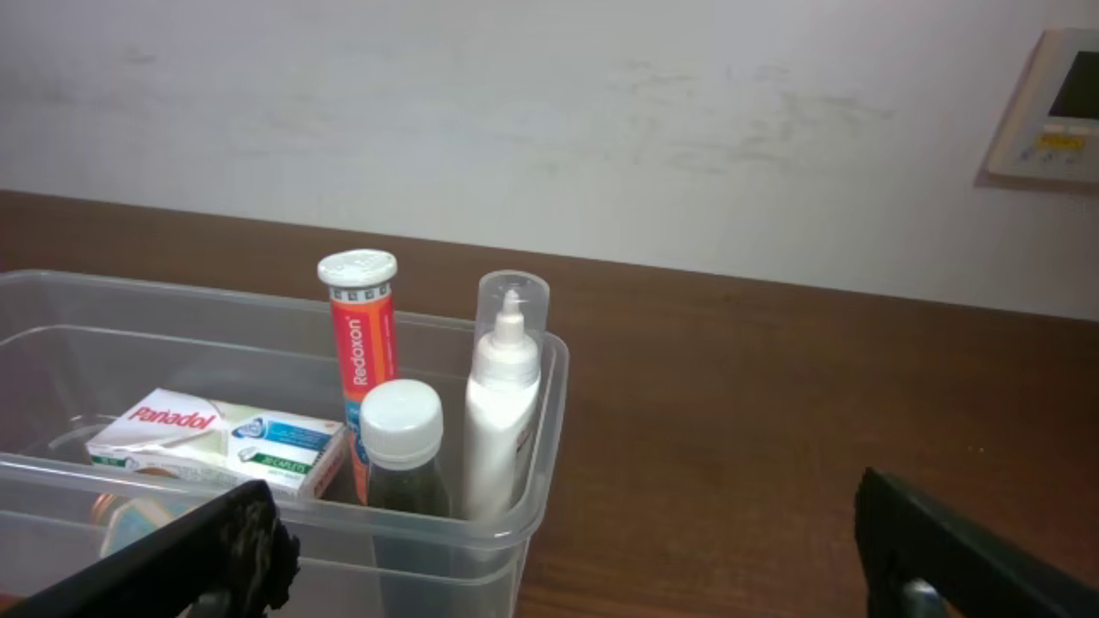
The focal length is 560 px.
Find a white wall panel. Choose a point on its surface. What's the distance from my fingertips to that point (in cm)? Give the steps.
Where the fingertips would meet: at (543, 512), depth ~ 9.5 cm
White wall panel: at (1048, 105), depth ~ 48.4 cm
Forward = object depth - fingertip depth = 48.4 - 9.5 = 38.9 cm
Right of the fingertips ~ 44.1 cm
Down from the fingertips ~ -21.2 cm
Distance = sqrt(forward**2 + right**2 + down**2) = sqrt(38.9**2 + 44.1**2 + (-21.2)**2) = 62.5 cm
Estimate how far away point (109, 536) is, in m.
0.210
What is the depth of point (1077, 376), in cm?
47.9
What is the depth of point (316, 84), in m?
0.588
